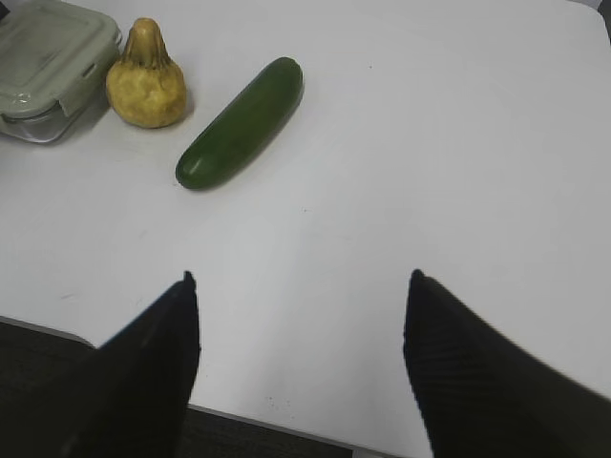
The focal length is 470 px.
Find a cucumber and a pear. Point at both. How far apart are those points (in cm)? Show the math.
Cucumber: at (240, 121), depth ≈ 40.7 cm
Pear: at (146, 76), depth ≈ 39.7 cm
Offset in the image plane ≈ 8.5 cm
Depth offset = 40.7 − 39.7 = 1.0 cm
Total distance = √(offset in the image plane² + depth offset²) = √(8.5² + 1.0²) = 8.6 cm
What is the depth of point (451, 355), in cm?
9.1
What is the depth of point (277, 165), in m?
0.436
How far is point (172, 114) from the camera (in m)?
0.424
